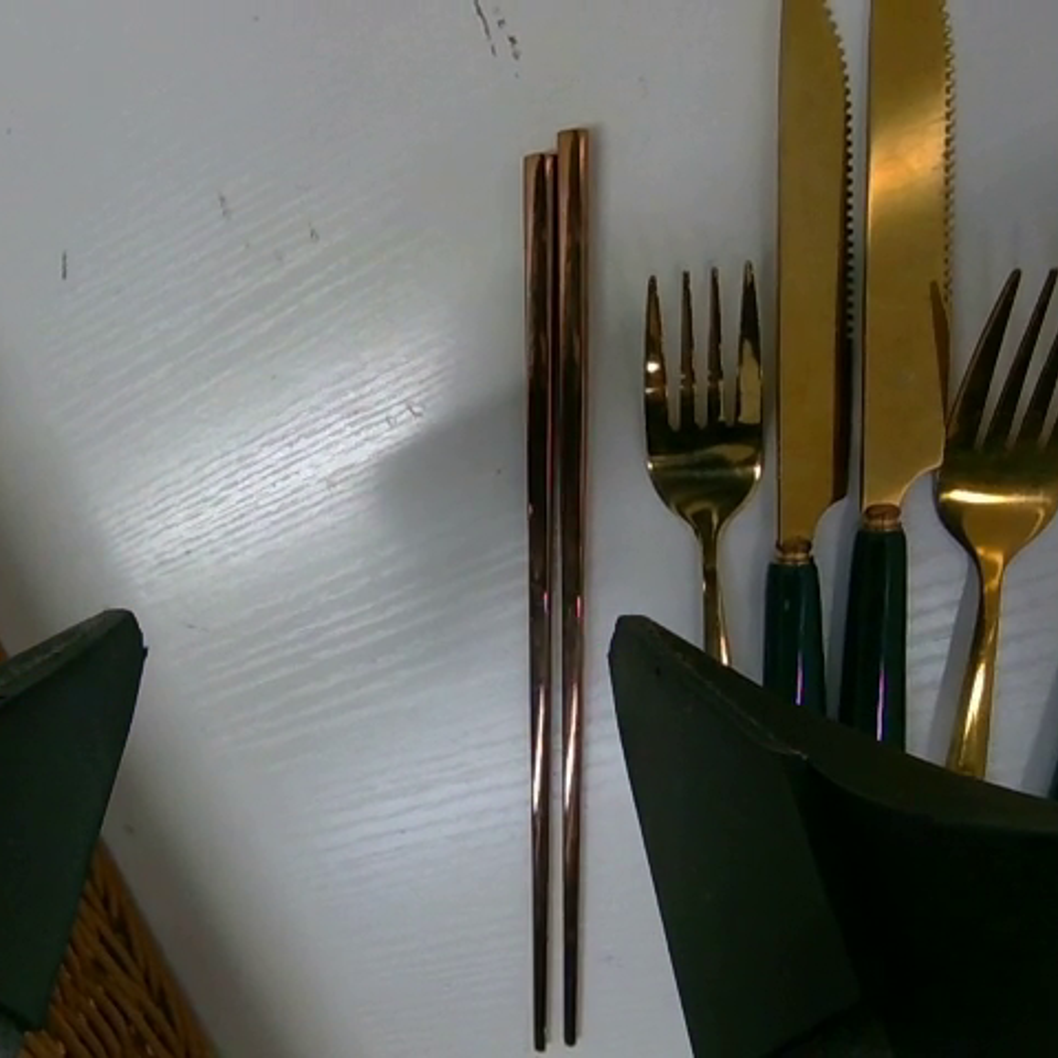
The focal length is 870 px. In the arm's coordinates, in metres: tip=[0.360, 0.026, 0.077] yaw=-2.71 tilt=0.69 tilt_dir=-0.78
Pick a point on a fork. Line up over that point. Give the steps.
Fork: at (706, 468)
Going straight down, the gripper lands at: (456, 544)
Gap right in the image ~ 0.056 m
Gap up in the image ~ 0.021 m
Image right, in the arm's axes = (cos(yaw), sin(yaw)) = (cos(-2.71), sin(-2.71)) = (-0.908, -0.418)
Image up, in the arm's axes = (-sin(yaw), cos(yaw)) = (0.418, -0.908)
Move = gap right * image right + gap up * image up = 0.056 * (-0.908, -0.418) + 0.021 * (0.418, -0.908) = (-0.042, -0.042) m
New position = tip + move = (0.360, 0.026) + (-0.042, -0.042) = (0.318, -0.016) m
Distance to move = sqrt((-0.042)**2 + (-0.042)**2) = 0.059 m
Lined up to begin with (within 0.02 m)? 0.059 >= 0.02, so no
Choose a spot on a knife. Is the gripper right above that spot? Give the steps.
Knife: at (911, 60)
Going straight down, the gripper lands at: (456, 544)
Gap right in the image ~ 0.086 m
Gap up in the image ~ 0.100 m
Image right, in the arm's axes = (cos(yaw), sin(yaw)) = (cos(-2.71), sin(-2.71)) = (-0.908, -0.418)
Image up, in the arm's axes = (-sin(yaw), cos(yaw)) = (0.418, -0.908)
Move = gap right * image right + gap up * image up = 0.086 * (-0.908, -0.418) + 0.100 * (0.418, -0.908) = (-0.036, -0.127) m
New position = tip + move = (0.360, 0.026) + (-0.036, -0.127) = (0.324, -0.101) m
Distance to move = sqrt((-0.036)**2 + (-0.127)**2) = 0.132 m
Lined up (within 0.02 m)? 0.132 >= 0.02, so no
